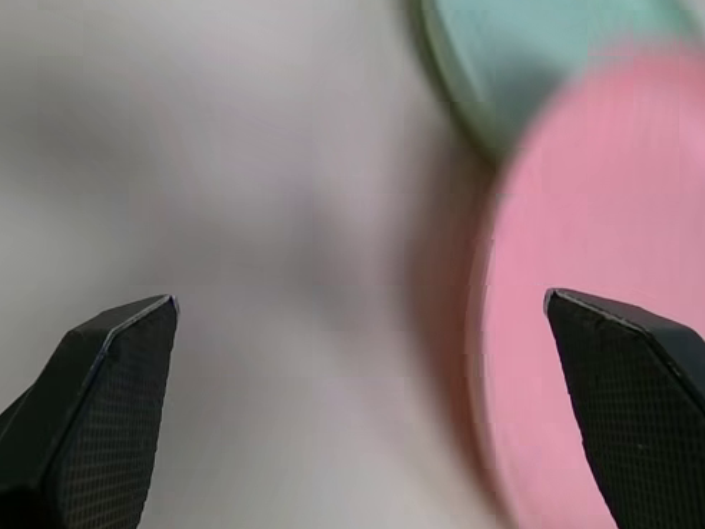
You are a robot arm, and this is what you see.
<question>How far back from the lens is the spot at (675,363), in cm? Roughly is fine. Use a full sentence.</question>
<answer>Measured from the camera, the spot at (675,363) is 7 centimeters away.</answer>
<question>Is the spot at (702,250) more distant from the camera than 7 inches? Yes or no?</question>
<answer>yes</answer>
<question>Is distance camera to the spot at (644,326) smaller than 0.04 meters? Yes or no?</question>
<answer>no</answer>
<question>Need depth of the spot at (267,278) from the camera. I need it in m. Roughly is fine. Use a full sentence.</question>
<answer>The spot at (267,278) sits 0.17 meters from the camera.</answer>
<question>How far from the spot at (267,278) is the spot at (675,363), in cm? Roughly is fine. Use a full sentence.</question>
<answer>A straight line from the spot at (675,363) to the spot at (267,278) would be 12 centimeters long.</answer>
